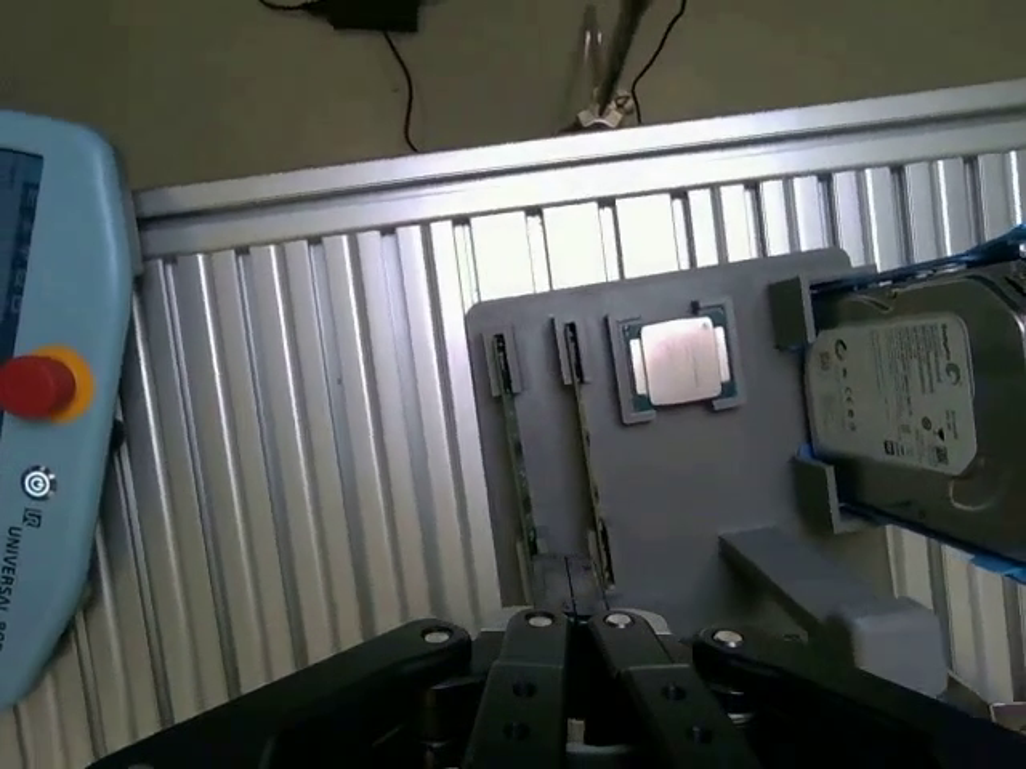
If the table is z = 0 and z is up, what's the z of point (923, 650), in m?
Its height is 0.146 m.
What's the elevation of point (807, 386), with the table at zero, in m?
It's 0.019 m up.
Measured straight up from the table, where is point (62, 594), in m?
It's 0.036 m up.
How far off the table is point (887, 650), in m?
Its height is 0.146 m.
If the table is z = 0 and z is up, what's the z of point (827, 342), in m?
Its height is 0.044 m.
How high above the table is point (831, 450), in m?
Its height is 0.033 m.
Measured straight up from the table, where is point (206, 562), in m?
Its height is 0.000 m.
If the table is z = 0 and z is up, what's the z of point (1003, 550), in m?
Its height is 0.135 m.
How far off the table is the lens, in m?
It's 0.345 m up.
